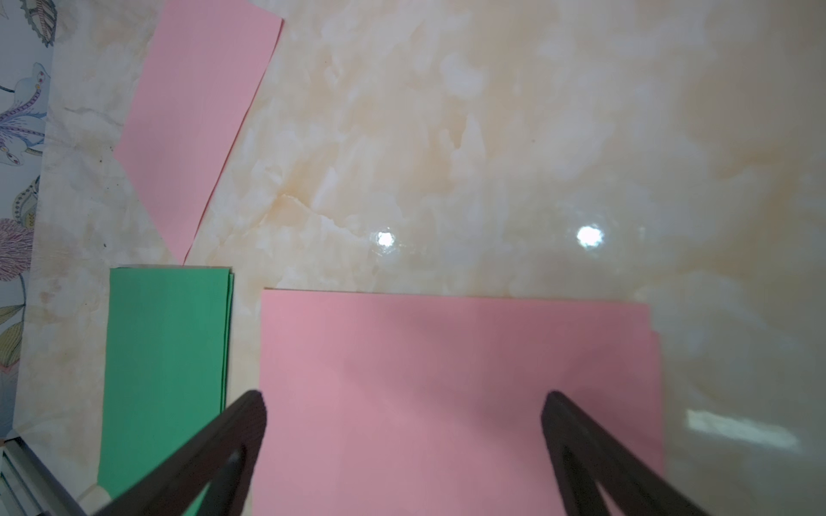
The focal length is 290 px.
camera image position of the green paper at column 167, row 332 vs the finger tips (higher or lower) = higher
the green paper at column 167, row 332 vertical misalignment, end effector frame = 6.9 centimeters down
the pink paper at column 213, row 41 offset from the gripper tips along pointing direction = 21.1 centimeters
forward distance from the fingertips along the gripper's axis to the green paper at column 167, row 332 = 11.1 centimeters
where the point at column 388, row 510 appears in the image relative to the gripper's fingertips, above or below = below
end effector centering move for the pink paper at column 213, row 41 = 15.4 centimeters left, then 12.2 centimeters up
